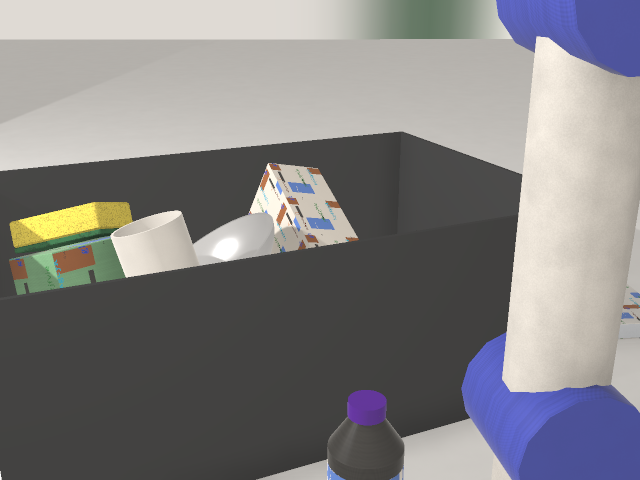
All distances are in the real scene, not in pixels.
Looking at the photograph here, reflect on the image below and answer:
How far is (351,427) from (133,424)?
187 millimetres

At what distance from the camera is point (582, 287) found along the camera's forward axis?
0.394 meters

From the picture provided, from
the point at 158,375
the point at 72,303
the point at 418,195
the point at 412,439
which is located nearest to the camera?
the point at 72,303

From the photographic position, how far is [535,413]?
16.17 inches

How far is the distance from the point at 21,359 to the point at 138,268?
0.589 feet

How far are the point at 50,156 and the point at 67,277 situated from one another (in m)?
1.276

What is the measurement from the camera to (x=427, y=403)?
767 millimetres

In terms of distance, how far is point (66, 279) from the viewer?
728 mm

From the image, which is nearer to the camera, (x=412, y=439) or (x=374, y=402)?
(x=374, y=402)

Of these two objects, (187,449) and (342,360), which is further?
(342,360)

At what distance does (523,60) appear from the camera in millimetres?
3901

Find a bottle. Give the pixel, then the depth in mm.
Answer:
[365, 442], 573 mm

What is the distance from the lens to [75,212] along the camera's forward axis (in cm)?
81.7

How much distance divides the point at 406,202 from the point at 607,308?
2.424ft

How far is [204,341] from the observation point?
63.5cm

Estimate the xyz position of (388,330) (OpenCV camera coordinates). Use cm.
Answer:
(6.5, 8.6, 71.6)

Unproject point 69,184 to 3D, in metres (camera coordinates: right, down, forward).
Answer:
(-0.311, -0.069, 0.936)

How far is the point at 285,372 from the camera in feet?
2.230
